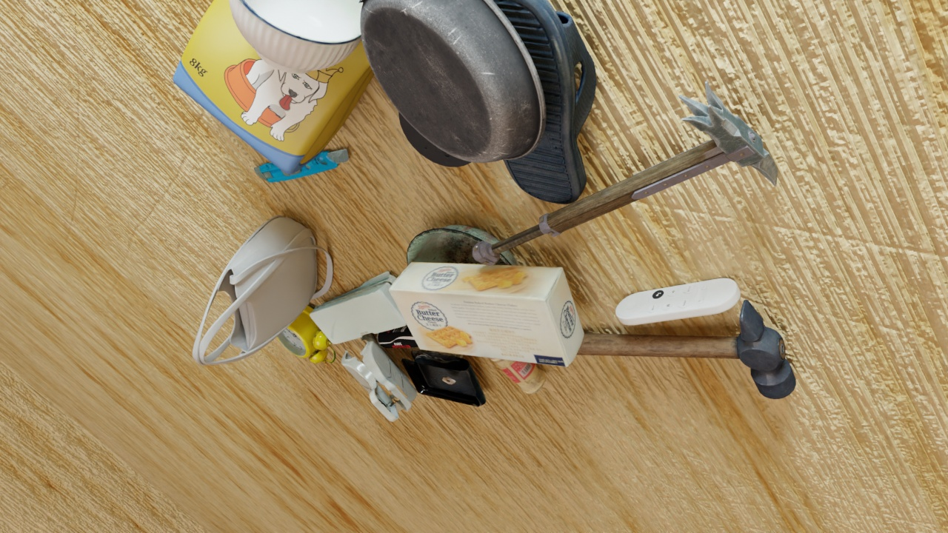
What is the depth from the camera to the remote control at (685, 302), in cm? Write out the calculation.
Opposite edges: (615, 313), (740, 292)
Actual span across the line of sight: about 13.3 cm
Apparent span = sqrt((740 - 615)^2 + (313 - 292)^2) = 127 px
Focal length: about 680 px
Distance from the camera = focal length * actual span / apparent span = 680 * 13.3 / 127 = 71.2 cm
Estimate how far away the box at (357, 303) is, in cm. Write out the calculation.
Opposite edges: (311, 319), (393, 298)
Actual span across the line of sight: about 12.3 cm
Apparent span = sqrt((393 - 311)^2 + (319 - 298)^2) = 85 px
Distance from the camera = focal length * actual span / apparent span = 680 * 12.3 / 85 = 98.4 cm
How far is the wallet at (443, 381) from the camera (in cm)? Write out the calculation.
Opposite edges: (402, 359), (485, 403)
Actual span across the line of sight: about 13.9 cm
Apparent span = sqrt((485 - 402)^2 + (403 - 359)^2) = 94 px
Distance from the camera = focal length * actual span / apparent span = 680 * 13.9 / 94 = 100.6 cm
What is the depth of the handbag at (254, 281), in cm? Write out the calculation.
Opposite edges: (191, 354), (316, 240)
Actual span across the line of sight: about 23.2 cm
Apparent span = sqrt((316 - 191)^2 + (354 - 240)^2) = 169 px
Distance from the camera = focal length * actual span / apparent span = 680 * 23.2 / 169 = 93.3 cm
